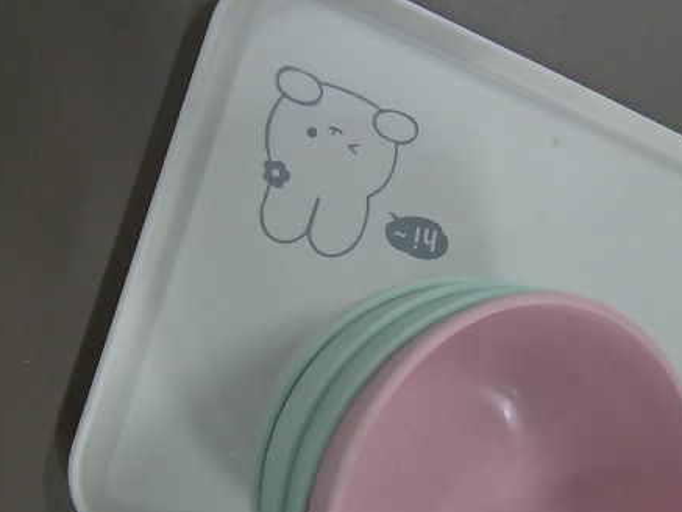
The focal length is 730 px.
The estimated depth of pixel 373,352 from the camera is twenty-one centimetres.
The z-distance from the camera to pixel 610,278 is thirty-three centimetres.
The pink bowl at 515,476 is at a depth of twenty-seven centimetres.
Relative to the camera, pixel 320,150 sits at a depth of twenty-eight centimetres.
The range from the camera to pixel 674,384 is twenty-four centimetres.
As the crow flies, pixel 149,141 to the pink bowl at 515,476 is eighteen centimetres.
